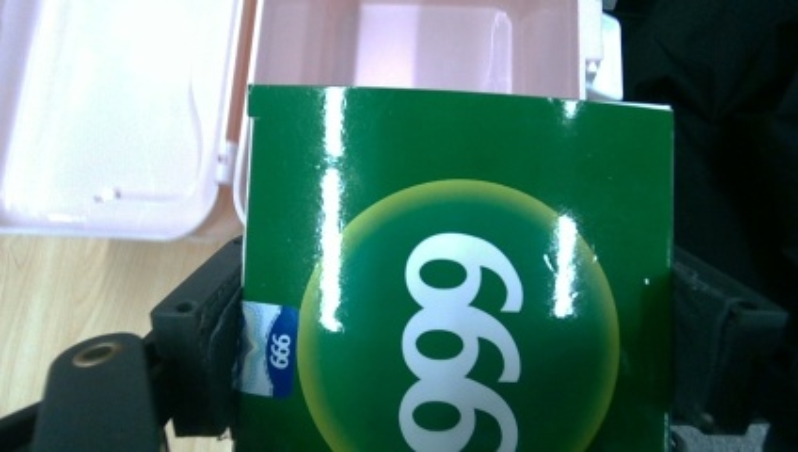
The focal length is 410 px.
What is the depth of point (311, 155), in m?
0.074
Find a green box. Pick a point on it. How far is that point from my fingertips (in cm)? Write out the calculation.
Where the fingertips would meet: pixel (434, 253), depth ≈ 11.4 cm
Green box: pixel (462, 211), depth ≈ 7.3 cm
Ahead = object depth - fingertip depth = 7.3 - 11.4 = -4.1 cm
Right of the fingertips ≈ 0.2 cm
Down from the fingertips ≈ -1.0 cm
Total distance = sqrt(ahead^2 + right^2 + down^2) = sqrt((-4.1)^2 + 0.2^2 + (-1.0)^2) = 4.2 cm
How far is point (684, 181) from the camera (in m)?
0.315
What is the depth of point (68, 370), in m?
0.057
